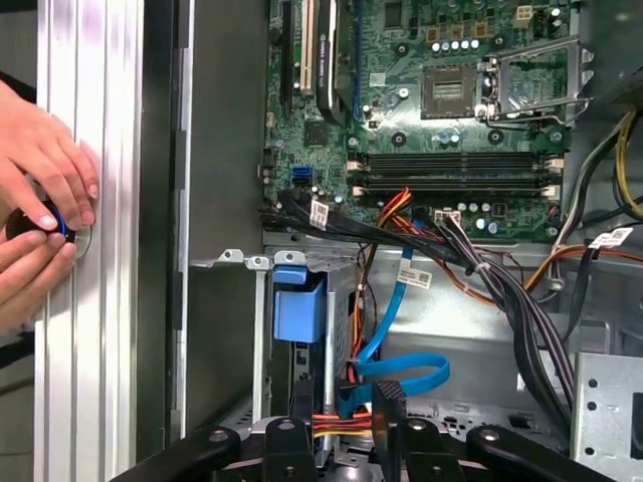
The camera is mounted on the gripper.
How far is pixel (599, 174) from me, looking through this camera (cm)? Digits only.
30
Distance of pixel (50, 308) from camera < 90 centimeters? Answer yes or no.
yes
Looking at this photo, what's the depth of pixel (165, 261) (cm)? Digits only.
21
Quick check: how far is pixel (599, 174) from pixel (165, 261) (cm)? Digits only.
31
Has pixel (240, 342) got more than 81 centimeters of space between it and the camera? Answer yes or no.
no
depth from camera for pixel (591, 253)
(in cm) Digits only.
23
